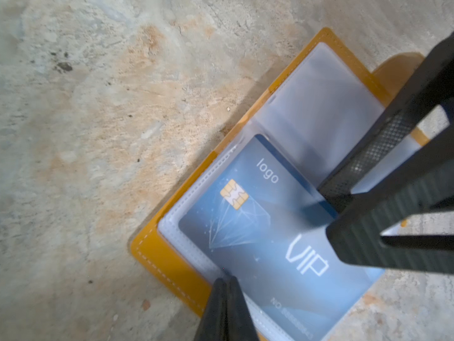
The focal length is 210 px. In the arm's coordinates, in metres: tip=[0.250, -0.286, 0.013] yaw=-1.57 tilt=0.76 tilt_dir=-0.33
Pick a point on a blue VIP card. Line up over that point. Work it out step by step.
Blue VIP card: at (259, 218)
Spot straight below the gripper: (217, 284)
Offset right in the picture ≈ 0.016 m
Offset up in the picture ≈ 0.029 m
Picture right, in the arm's axes = (cos(yaw), sin(yaw)) = (cos(-1.57), sin(-1.57)) = (0.001, -1.000)
Picture up, in the arm's axes = (-sin(yaw), cos(yaw)) = (1.000, 0.001)
Move = offset right * picture right + offset up * picture up = 0.016 * (0.001, -1.000) + 0.029 * (1.000, 0.001) = (0.029, -0.016) m
Target = tip + move = (0.250, -0.286) + (0.029, -0.016) = (0.279, -0.302) m
Length of the move = sqrt(0.029^2 + (-0.016)^2) = 0.033 m
Already lined up (within 0.02 m)? 0.033 >= 0.02, so no
